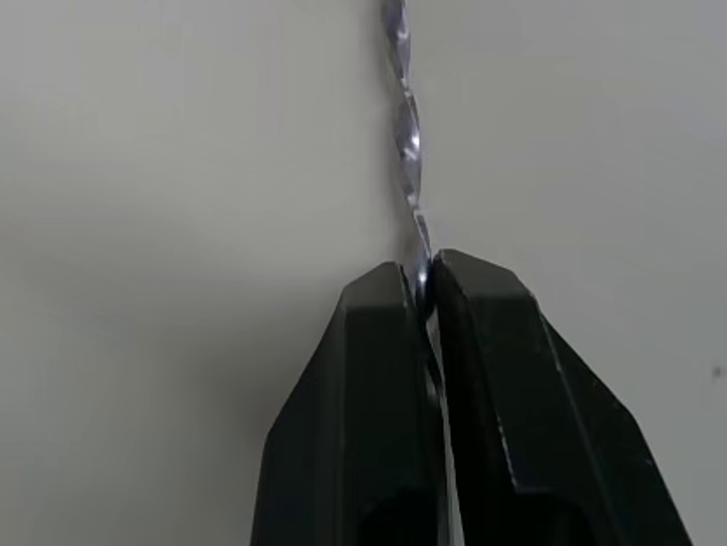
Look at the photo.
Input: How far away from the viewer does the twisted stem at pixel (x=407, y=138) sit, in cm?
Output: Approx. 11.1 cm.
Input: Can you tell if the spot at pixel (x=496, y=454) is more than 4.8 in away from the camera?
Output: No.
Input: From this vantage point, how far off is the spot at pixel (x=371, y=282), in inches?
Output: Approx. 3.4 in.
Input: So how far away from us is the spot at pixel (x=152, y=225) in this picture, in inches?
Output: Approx. 4.2 in.
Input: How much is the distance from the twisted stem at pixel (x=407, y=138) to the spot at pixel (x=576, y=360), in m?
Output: Approx. 0.052 m.
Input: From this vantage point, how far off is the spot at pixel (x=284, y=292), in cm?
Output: Approx. 10.5 cm.
